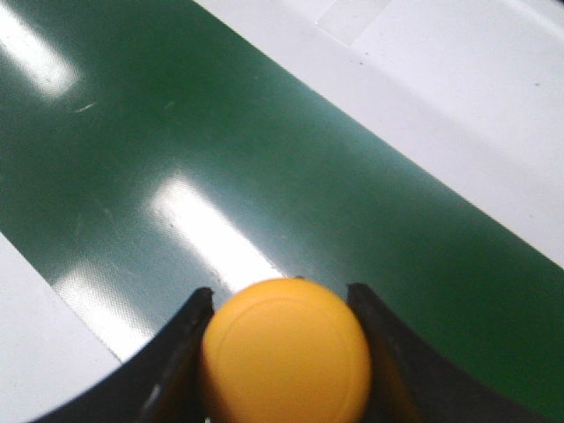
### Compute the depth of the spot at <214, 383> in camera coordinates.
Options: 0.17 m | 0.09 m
0.09 m

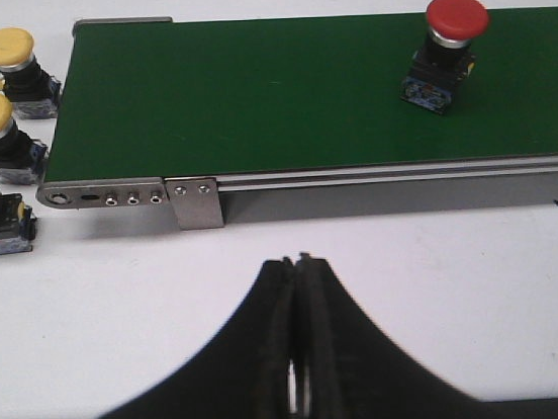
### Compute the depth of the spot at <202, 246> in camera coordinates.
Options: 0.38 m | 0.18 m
0.38 m

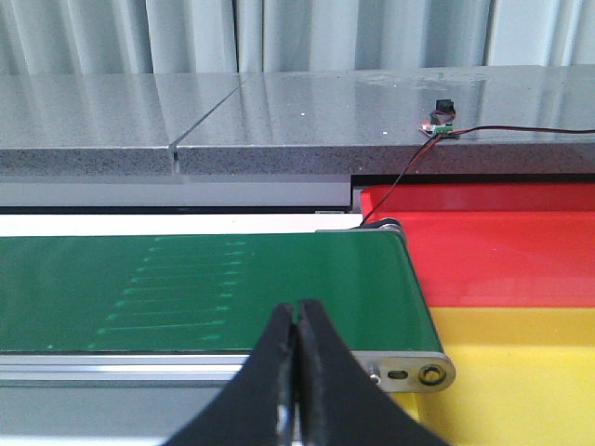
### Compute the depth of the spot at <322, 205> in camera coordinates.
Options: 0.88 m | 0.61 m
0.61 m

